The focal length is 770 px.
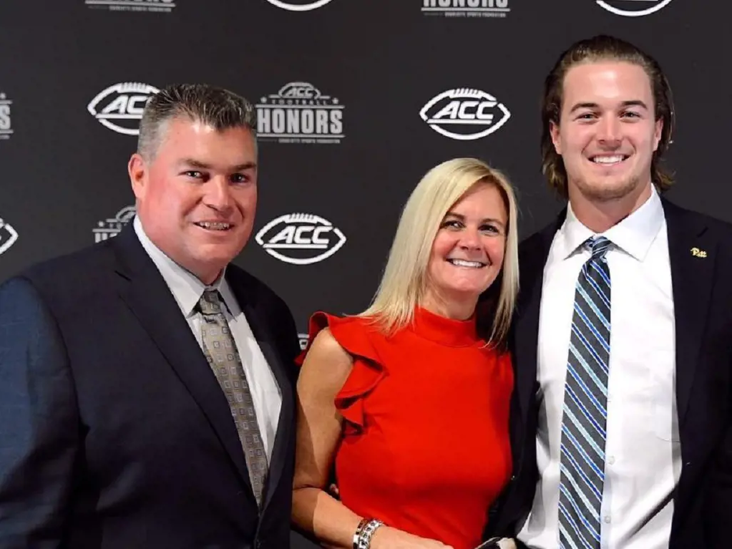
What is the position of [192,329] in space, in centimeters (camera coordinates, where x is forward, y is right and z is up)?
(191, -43, -14)

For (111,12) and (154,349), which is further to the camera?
(111,12)

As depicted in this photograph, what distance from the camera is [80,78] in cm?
299

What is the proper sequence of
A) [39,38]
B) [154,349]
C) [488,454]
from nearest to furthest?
1. [154,349]
2. [488,454]
3. [39,38]

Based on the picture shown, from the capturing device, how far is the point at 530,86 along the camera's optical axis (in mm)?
3047

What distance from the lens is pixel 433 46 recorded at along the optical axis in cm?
303

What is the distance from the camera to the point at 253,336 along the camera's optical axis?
2.14 m

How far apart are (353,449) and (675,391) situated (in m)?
0.89

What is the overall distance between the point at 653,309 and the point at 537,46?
4.35 feet

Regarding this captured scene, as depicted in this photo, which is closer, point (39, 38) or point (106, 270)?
point (106, 270)

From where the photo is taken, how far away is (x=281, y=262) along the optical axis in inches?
123

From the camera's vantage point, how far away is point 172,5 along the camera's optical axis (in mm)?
2992

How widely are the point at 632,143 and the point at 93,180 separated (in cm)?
199

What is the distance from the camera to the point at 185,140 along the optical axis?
1843mm

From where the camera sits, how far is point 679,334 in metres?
2.10

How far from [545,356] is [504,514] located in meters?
0.47

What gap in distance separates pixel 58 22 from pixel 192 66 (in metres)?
0.54

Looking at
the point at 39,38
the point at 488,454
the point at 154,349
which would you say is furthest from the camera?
the point at 39,38

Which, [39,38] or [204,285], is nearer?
[204,285]

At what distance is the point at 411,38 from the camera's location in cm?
303

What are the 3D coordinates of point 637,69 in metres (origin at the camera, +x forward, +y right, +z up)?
(2.34, 0.83, 0.62)

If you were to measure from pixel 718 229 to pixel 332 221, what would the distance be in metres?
1.43

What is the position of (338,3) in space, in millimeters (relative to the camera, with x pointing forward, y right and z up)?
(3021, -107, 1063)
